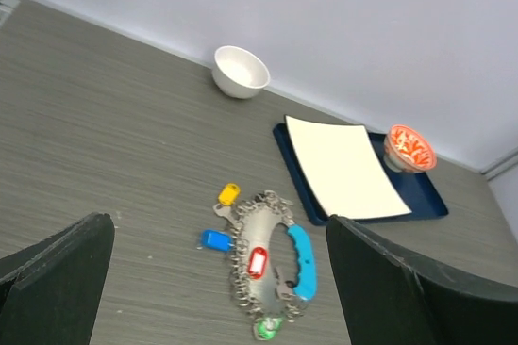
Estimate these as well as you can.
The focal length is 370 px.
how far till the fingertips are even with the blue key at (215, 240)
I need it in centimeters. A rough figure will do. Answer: 16 centimeters
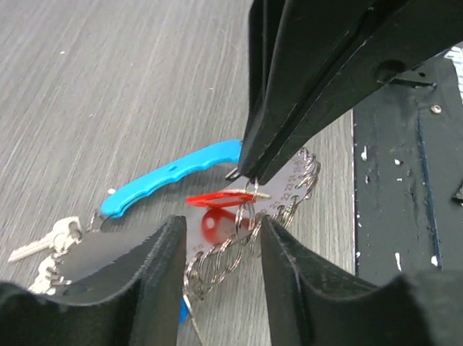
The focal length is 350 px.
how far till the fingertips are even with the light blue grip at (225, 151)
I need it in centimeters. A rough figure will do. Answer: 10 centimeters
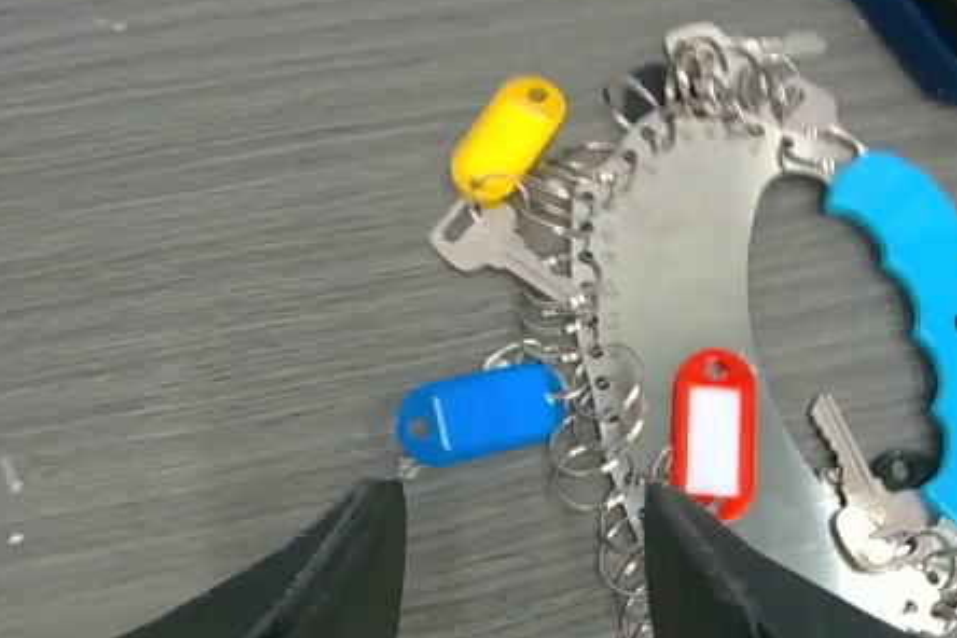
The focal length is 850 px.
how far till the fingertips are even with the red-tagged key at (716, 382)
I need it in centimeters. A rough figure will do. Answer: 7 centimeters
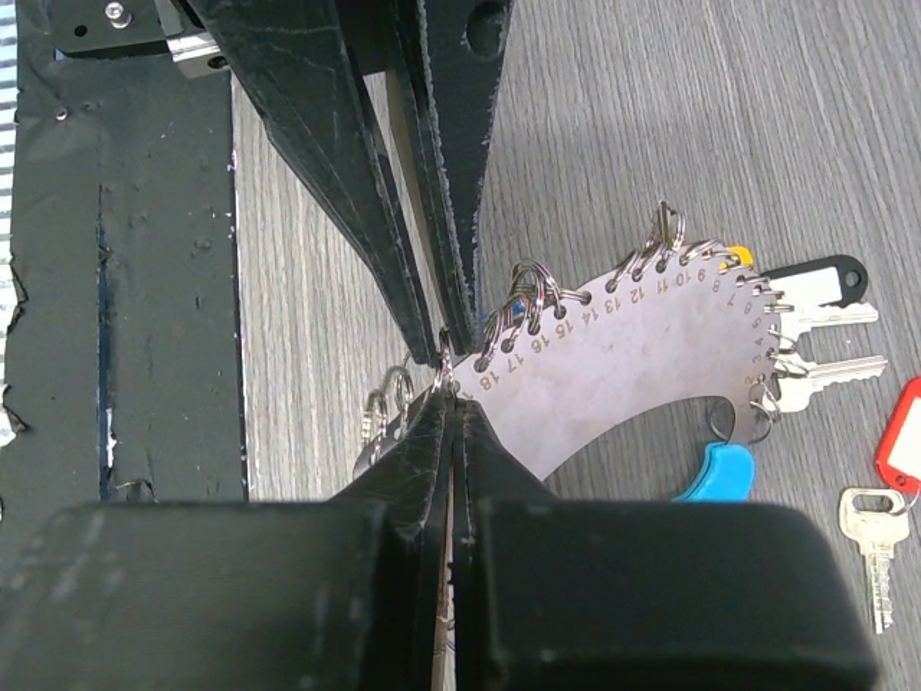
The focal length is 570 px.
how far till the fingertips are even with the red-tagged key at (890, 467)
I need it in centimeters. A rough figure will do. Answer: 2 centimeters
